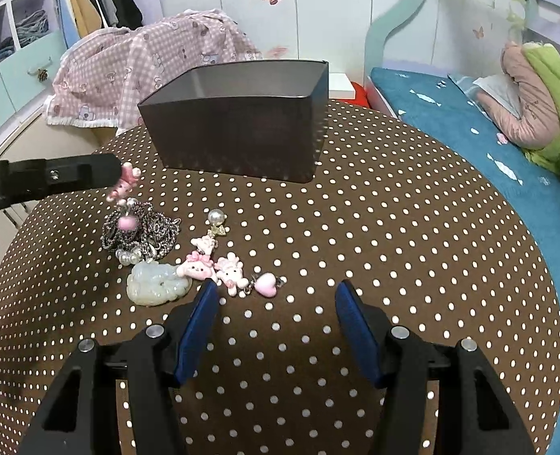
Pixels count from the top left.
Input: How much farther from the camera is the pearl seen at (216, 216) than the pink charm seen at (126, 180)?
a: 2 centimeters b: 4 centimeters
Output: b
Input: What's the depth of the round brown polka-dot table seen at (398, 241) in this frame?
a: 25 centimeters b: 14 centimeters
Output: b
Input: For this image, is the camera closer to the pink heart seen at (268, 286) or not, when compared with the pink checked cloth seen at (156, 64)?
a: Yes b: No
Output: a
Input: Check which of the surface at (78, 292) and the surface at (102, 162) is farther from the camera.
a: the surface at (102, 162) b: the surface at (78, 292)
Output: b
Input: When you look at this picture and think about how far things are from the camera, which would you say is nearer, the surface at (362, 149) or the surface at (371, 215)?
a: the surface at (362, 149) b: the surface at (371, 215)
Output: b
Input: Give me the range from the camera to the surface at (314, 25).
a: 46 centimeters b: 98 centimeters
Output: b
